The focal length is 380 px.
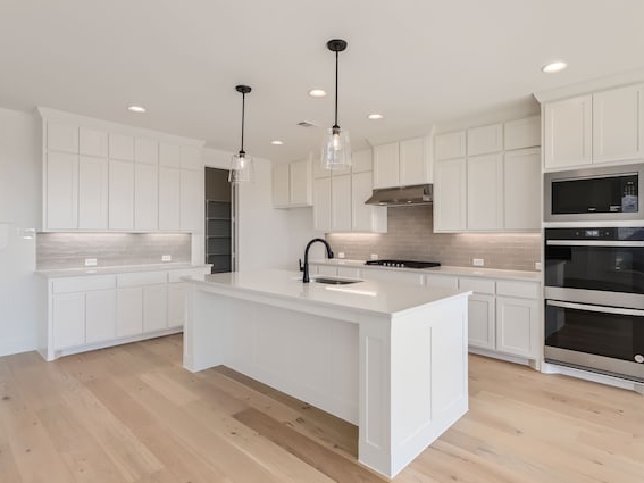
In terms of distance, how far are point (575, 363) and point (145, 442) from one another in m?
3.43

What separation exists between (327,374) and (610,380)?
2.44 meters

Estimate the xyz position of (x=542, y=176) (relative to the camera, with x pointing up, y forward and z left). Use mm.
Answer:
(592, 3447, -2016)

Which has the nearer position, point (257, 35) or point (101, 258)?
point (257, 35)

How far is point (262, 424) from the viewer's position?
2.61 m

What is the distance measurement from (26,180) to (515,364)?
17.7 ft

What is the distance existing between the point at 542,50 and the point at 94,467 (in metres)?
3.83

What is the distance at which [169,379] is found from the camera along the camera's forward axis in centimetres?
343

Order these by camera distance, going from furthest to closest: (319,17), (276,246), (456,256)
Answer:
(276,246) > (456,256) > (319,17)

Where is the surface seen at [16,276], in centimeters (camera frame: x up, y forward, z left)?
(-37, 415, 323)

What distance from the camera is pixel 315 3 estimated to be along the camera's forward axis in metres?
2.16

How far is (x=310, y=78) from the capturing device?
317cm

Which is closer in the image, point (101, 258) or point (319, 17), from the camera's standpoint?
point (319, 17)

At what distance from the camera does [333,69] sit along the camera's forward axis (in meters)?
3.00

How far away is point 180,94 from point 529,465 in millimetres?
3864

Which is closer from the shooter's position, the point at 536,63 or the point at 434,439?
the point at 434,439

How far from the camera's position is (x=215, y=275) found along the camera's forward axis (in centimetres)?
366

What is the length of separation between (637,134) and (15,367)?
5824mm

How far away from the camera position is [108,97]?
3633 mm

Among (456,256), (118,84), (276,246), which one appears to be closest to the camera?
(118,84)

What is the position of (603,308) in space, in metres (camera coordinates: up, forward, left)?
(-0.56, 3.13, -2.35)

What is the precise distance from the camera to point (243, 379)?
11.1 ft

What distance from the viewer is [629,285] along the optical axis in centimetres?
301
